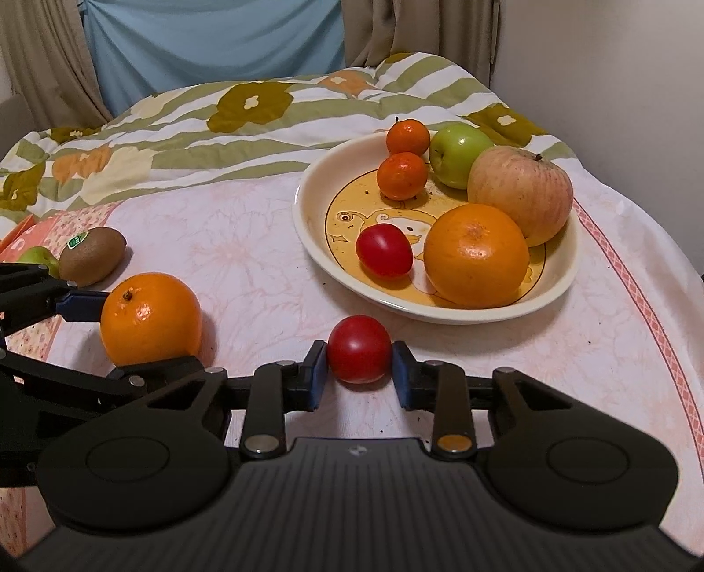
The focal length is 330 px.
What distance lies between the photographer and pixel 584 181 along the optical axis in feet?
0.90

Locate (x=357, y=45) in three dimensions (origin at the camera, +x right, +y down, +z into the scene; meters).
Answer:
(0.003, -0.862, 1.033)

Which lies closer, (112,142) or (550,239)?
(550,239)

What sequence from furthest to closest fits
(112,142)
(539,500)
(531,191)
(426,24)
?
(426,24)
(112,142)
(531,191)
(539,500)

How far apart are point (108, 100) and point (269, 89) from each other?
0.97m

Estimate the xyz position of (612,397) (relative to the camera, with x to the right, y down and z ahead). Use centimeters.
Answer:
(15.0, 7.3, 14.0)

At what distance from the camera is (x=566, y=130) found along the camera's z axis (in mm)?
839

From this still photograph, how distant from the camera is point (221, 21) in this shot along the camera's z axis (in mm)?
968

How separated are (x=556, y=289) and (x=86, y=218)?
42.1 cm

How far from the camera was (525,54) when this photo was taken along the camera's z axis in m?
0.89

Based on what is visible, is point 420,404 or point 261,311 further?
point 261,311

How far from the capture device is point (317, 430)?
0.14m

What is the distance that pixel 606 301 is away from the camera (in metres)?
0.18

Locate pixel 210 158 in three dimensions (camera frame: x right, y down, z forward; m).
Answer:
(-0.329, -0.257, 0.656)

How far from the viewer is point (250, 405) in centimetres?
7.3

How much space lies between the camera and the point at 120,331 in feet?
0.42

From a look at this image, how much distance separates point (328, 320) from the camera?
0.18m

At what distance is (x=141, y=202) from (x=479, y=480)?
344 millimetres

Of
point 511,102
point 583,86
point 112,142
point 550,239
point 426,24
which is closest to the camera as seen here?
point 550,239

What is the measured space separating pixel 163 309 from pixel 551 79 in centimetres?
120.2

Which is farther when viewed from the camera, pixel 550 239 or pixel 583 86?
pixel 583 86

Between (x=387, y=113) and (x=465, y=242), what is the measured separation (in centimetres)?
67.4

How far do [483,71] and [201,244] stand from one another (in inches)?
54.35
